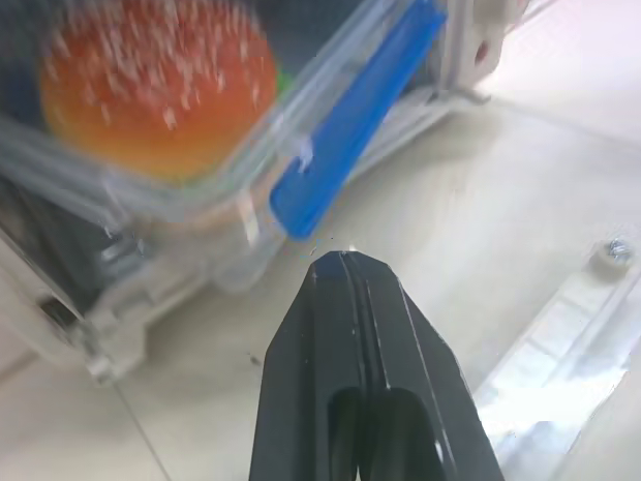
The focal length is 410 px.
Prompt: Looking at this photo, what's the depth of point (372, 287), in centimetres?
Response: 7.6 cm

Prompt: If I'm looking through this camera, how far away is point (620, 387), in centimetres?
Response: 15.5 cm

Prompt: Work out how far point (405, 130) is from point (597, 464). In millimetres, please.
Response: 198 mm

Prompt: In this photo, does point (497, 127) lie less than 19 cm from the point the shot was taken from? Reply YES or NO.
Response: NO

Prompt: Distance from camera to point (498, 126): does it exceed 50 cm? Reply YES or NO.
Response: NO

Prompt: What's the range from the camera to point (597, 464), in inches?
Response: 5.5 in

